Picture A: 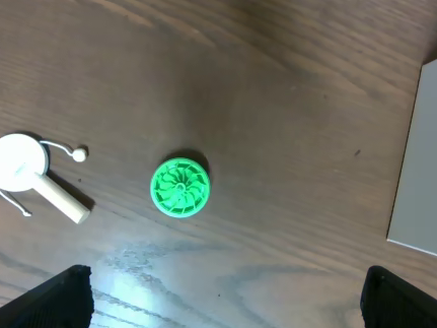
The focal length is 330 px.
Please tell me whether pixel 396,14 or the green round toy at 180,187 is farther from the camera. Pixel 396,14.
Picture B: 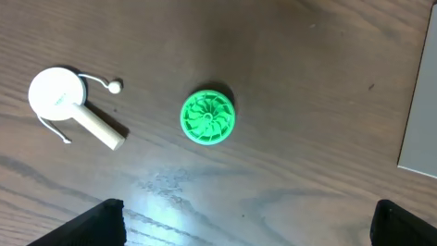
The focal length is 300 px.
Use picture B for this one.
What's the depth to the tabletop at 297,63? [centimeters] 31.0 cm.
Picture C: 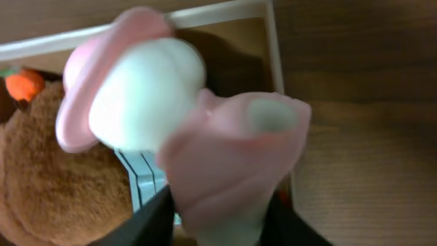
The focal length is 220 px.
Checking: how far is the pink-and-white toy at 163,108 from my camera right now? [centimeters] 8.9 cm.
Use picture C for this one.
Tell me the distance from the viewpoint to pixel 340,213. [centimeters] 17.3 cm.
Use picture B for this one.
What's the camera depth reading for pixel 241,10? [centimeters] 30.7 cm.
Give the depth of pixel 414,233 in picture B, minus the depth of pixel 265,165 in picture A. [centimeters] -25.2 cm.
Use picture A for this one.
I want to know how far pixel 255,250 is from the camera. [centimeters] 31.7 cm.
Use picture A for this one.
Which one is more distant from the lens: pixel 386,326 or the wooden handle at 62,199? The wooden handle at 62,199.
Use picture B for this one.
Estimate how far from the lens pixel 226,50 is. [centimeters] 30.8 cm.
